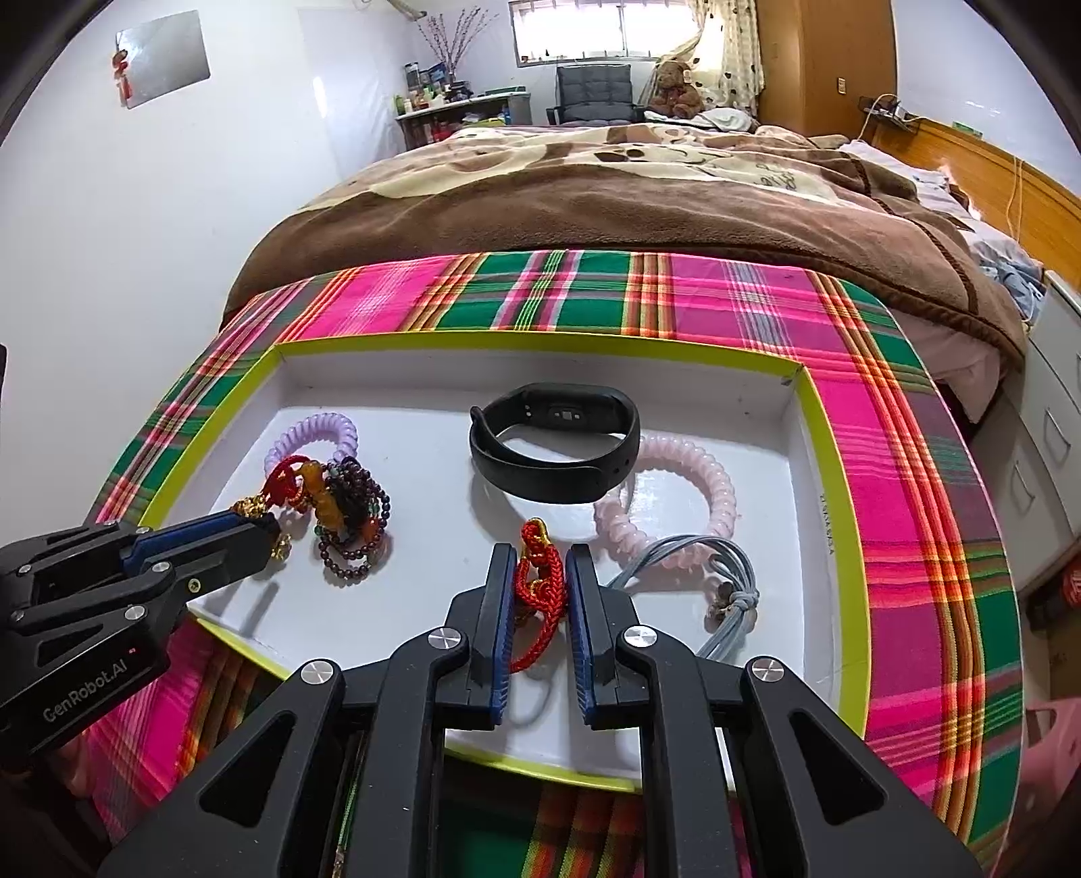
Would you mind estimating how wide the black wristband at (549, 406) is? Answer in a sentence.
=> It's about 6.0 cm across.
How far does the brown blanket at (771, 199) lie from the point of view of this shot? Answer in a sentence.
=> Its depth is about 56.6 cm.
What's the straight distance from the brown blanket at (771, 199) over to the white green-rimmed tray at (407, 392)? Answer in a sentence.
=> I get 74.9 cm.
